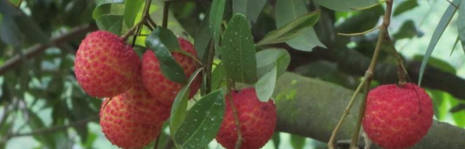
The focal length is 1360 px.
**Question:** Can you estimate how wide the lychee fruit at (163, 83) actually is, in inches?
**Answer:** 1.3 in.

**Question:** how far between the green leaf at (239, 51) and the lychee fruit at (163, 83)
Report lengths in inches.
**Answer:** 2.0 in.

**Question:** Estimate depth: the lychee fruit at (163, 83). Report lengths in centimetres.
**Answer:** 72.1 cm.

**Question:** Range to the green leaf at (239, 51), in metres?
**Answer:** 0.695 m.

